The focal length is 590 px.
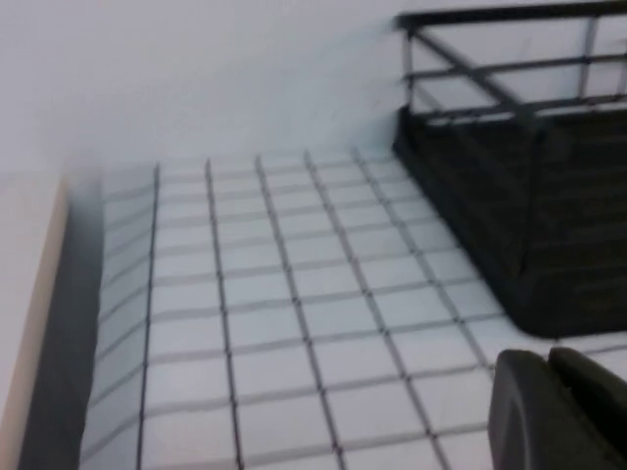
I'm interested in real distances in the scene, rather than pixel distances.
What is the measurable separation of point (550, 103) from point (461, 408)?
39.5cm

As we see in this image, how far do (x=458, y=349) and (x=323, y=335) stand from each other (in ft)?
0.307

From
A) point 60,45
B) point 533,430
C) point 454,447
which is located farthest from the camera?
point 60,45

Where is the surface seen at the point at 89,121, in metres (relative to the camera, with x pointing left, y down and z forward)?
(0.201, -0.106, 0.534)

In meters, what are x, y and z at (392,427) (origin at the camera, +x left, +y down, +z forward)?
(-0.046, 0.112, 0.359)

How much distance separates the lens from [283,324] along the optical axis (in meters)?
0.428

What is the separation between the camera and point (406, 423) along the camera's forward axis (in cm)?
36.2

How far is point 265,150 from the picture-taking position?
592 mm

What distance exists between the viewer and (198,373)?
39.1 centimetres

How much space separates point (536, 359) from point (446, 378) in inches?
11.61

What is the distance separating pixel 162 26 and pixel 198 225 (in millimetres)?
170

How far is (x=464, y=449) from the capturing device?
1.131ft

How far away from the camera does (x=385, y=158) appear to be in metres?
0.643

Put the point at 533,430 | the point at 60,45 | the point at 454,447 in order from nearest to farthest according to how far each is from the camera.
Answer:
1. the point at 533,430
2. the point at 454,447
3. the point at 60,45

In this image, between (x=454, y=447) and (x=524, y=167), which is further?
(x=524, y=167)

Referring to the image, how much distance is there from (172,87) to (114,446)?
1.028ft

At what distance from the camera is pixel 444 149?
0.625 meters

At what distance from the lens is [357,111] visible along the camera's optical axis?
1.928 feet

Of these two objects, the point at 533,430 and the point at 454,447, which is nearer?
the point at 533,430

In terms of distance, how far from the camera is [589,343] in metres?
0.414

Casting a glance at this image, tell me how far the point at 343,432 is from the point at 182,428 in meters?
0.095

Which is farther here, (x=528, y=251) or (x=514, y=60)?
(x=514, y=60)

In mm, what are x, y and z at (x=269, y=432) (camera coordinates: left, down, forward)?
(27, 114, 356)
